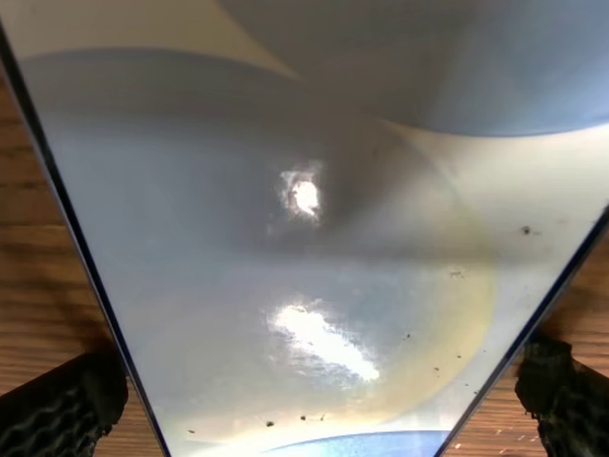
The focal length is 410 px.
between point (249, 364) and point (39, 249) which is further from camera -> Point (249, 364).
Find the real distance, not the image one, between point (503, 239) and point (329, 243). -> 2.9 centimeters.
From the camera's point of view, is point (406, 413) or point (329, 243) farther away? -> Point (406, 413).
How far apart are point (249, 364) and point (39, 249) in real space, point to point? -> 4.8 centimeters.
